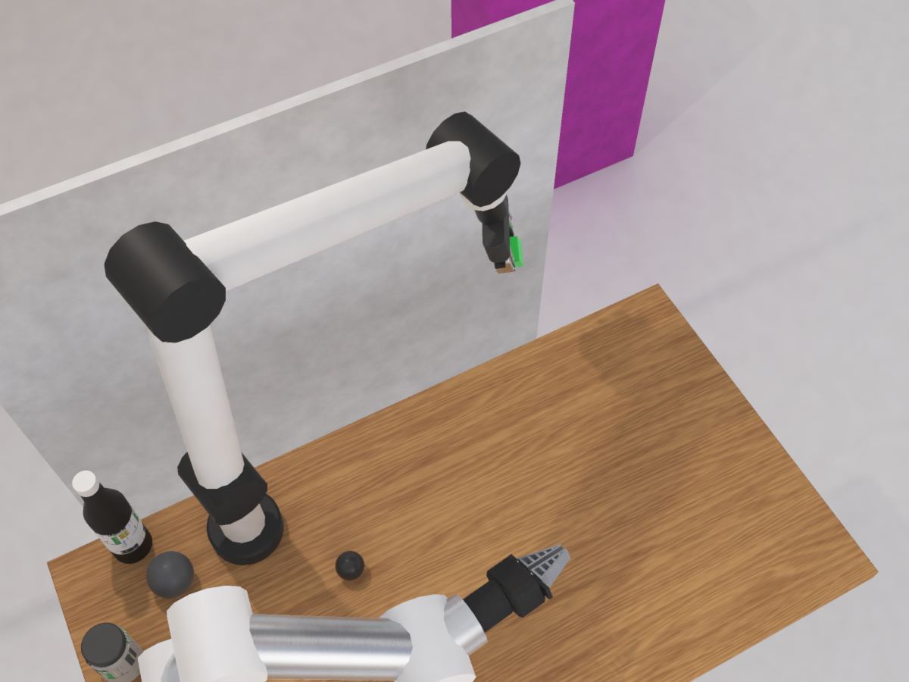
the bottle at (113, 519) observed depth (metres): 1.40
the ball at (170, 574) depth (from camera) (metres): 1.45
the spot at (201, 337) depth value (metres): 1.09
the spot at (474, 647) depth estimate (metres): 1.29
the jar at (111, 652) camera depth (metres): 1.35
